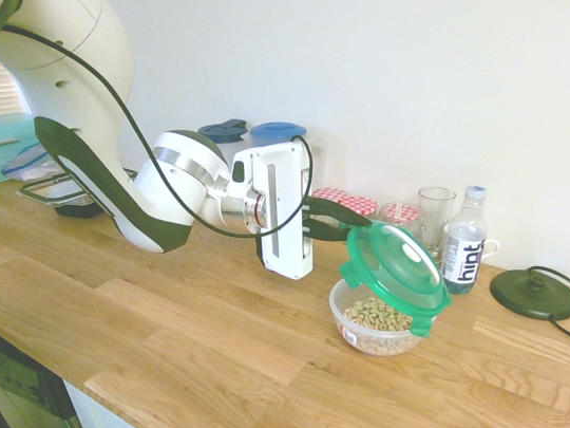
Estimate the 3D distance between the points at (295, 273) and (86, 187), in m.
0.295
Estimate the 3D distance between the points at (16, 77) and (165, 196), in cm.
20.8
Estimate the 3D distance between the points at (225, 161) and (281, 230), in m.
0.138
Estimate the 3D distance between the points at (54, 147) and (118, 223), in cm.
14.4
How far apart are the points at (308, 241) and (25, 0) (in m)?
0.412
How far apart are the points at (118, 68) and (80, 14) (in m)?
0.053
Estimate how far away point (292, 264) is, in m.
0.609
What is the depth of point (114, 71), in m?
0.379
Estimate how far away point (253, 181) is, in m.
0.577
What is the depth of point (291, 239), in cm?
59.2
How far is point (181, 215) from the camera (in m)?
0.552
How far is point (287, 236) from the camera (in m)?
0.594
